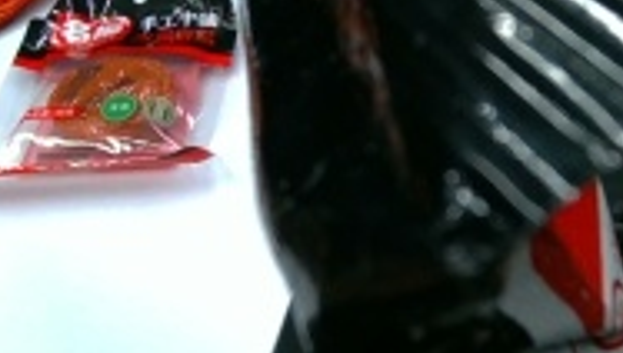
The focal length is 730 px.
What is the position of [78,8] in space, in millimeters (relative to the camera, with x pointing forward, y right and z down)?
(443, -133, -99)

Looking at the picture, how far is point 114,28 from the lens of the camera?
1.420 feet

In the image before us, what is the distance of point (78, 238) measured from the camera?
0.345 metres

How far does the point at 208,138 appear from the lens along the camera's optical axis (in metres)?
0.381

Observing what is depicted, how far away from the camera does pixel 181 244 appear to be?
337 mm

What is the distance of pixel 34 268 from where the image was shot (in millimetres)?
337

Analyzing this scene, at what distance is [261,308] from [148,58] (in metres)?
0.163

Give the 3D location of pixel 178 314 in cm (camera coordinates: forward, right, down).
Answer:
(31.3, -5.2, 5.5)

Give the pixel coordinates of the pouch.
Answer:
(478, 54)

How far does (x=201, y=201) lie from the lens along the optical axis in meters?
0.353

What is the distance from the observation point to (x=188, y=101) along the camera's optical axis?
386mm

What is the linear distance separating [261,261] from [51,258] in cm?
9.1

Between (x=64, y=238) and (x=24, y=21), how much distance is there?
17.9 cm

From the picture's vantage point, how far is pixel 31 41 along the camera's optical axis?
427 mm
